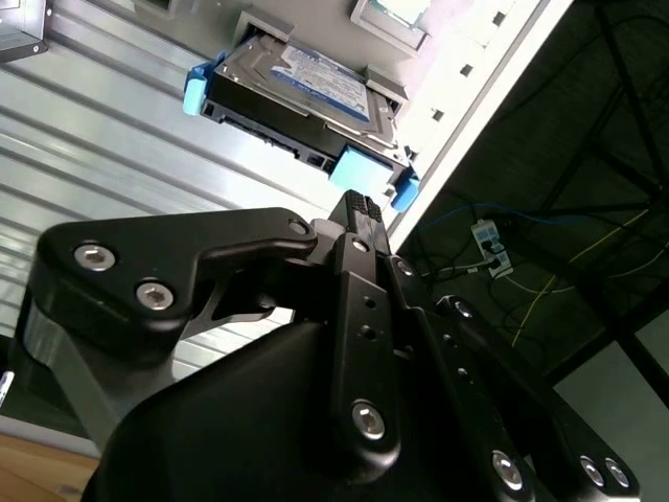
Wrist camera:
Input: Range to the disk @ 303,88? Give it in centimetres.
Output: Somewhere near 21.8 centimetres.
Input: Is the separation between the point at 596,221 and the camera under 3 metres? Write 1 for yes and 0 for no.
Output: 1
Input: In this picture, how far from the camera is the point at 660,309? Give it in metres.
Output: Its depth is about 1.423 metres.
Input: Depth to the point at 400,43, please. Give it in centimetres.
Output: About 29.8 centimetres.
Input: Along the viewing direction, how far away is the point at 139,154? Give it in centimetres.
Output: Roughly 36.9 centimetres.
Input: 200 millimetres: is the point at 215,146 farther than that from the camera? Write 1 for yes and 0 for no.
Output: 1
